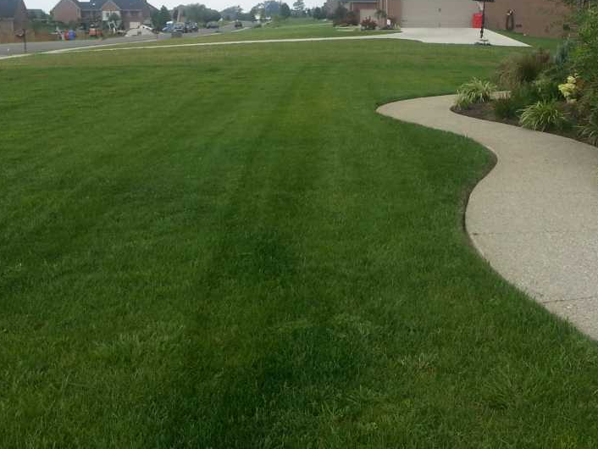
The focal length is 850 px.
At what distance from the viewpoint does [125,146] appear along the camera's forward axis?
10.6 metres

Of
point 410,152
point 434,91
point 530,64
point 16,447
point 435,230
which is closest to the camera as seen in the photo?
point 16,447

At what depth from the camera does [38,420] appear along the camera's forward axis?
391 cm

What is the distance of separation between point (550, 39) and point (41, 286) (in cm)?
3655

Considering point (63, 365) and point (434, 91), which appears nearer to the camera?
point (63, 365)

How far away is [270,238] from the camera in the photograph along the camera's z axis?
6524mm

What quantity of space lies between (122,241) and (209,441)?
10.5 ft

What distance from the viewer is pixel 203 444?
144 inches

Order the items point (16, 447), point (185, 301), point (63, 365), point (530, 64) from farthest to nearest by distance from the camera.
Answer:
1. point (530, 64)
2. point (185, 301)
3. point (63, 365)
4. point (16, 447)

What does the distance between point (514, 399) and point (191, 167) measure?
19.5ft

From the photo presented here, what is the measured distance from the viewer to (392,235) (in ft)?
21.3

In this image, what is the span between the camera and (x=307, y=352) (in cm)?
444

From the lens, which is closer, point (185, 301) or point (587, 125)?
point (185, 301)

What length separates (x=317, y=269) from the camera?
576 cm

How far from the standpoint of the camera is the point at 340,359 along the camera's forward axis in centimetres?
436

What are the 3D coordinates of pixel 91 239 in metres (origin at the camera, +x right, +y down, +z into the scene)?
(-1.55, 0.10, 6.66)

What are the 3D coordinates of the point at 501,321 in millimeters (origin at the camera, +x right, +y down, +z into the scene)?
(1147, 552, 4804)

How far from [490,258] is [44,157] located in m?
5.79

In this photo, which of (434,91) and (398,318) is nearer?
(398,318)

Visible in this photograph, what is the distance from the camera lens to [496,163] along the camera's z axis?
9324 millimetres

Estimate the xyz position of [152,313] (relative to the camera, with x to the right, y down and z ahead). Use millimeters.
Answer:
(-836, 502, 5114)

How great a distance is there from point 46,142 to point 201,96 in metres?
5.45

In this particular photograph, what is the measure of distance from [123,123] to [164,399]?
904 cm
